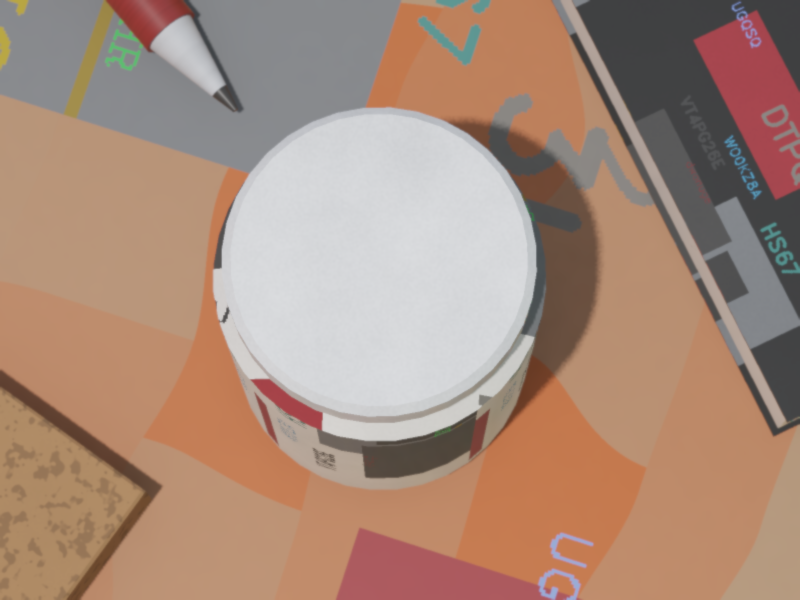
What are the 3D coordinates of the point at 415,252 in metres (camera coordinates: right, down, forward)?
(0.003, -0.010, 0.651)

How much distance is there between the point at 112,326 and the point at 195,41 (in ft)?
0.255

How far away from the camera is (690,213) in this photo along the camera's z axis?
750mm

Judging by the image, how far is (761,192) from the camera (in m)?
0.751

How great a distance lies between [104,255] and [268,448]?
0.220 ft

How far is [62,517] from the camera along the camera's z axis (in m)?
0.744

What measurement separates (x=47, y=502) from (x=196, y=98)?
11.7 cm

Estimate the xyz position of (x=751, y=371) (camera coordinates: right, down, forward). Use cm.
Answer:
(9.1, 1.9, 76.8)

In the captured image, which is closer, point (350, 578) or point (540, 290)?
point (540, 290)

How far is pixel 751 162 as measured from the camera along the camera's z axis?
2.469 feet

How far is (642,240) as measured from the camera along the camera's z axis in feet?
2.552

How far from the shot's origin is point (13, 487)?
2.445 feet

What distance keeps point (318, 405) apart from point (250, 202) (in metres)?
0.047

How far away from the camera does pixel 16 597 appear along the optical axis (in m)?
0.740

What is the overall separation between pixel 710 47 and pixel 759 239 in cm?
5.1

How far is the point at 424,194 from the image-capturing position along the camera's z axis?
2.143 ft

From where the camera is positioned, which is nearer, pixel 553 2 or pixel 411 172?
pixel 411 172

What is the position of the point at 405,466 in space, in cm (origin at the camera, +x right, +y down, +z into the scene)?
(0.1, 4.0, 71.5)

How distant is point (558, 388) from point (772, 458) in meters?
0.058

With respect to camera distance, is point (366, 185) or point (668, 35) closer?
point (366, 185)

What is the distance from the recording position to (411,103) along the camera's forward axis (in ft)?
2.574
